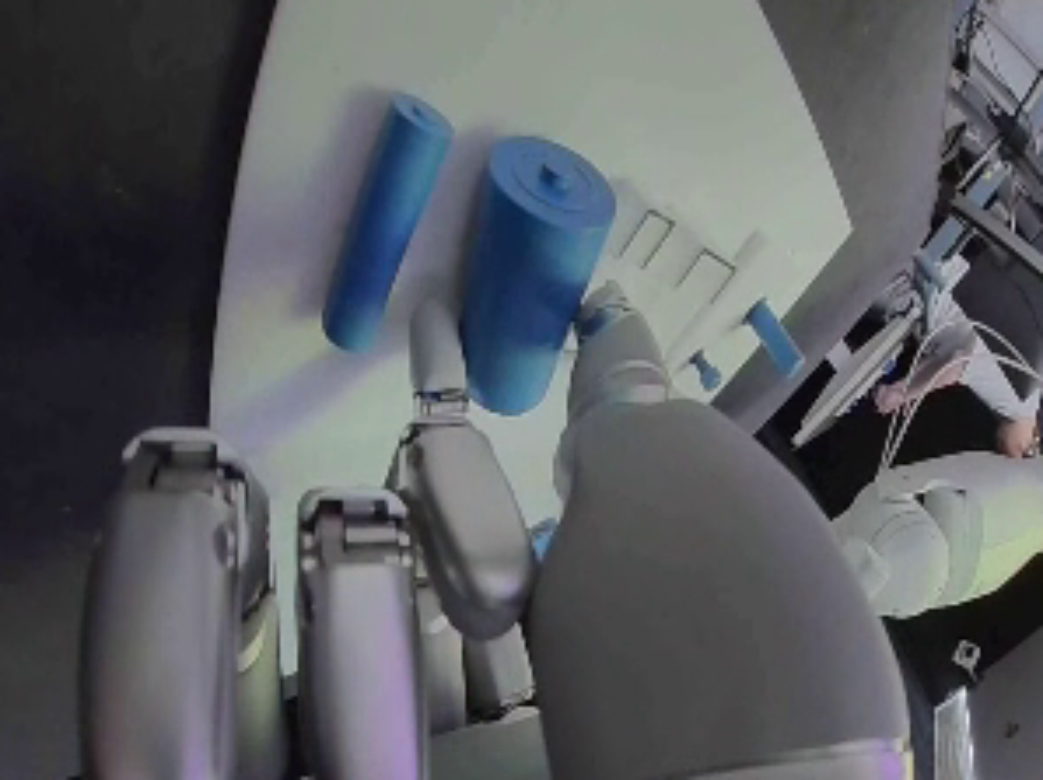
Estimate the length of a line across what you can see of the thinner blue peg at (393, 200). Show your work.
Actual size ≈ 4.9 cm
Edge pixels: (342, 348), (426, 107)
Size in the image = √((426 − 342)² + (348 − 107)²) = 255 px
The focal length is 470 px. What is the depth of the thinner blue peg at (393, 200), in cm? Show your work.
Distance = focal length × actual size / size in the image = 470 × 4.9 / 255 = 9.0 cm
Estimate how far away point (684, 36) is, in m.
0.114
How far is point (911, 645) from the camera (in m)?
2.188
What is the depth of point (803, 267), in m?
0.295
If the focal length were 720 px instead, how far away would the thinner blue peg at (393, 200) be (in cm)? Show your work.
Distance = focal length × actual size / size in the image = 720 × 4.9 / 255 = 13.8 cm
